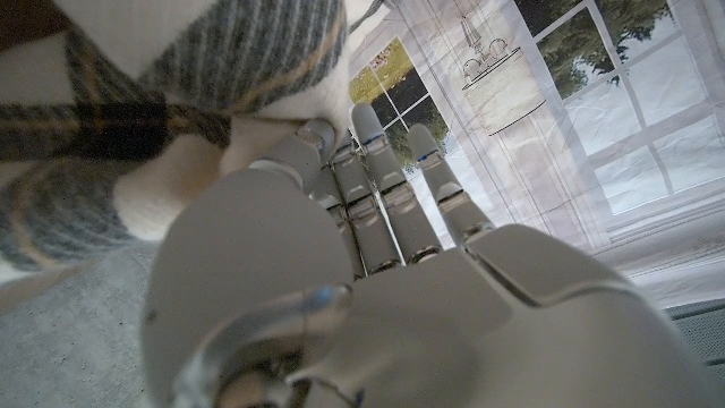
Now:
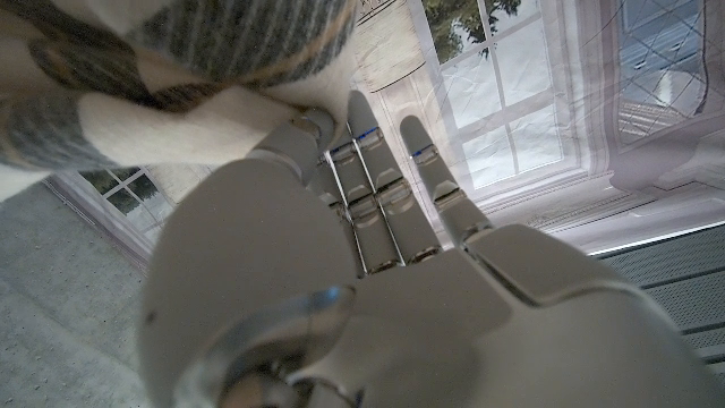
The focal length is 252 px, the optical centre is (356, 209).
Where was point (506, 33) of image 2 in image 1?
[640, 57]
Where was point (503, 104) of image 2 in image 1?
[643, 125]
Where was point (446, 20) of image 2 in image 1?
[567, 60]
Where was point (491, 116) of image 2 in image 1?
[628, 138]
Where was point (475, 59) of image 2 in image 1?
[603, 88]
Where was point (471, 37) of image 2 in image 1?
[597, 70]
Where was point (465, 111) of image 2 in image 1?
[595, 138]
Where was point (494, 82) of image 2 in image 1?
[629, 105]
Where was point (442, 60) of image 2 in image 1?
[564, 95]
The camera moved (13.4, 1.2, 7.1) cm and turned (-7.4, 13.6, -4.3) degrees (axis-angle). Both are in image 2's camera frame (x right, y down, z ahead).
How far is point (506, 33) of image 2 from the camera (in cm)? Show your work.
Same point in image 1: (640, 57)
Lens distortion: small, but non-square pixels can throw off triangulation
Depth by eye ≈ 43.3 cm
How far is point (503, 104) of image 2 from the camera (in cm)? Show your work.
Same point in image 1: (643, 125)
Lens distortion: small, but non-square pixels can throw off triangulation
Depth by eye ≈ 48.4 cm
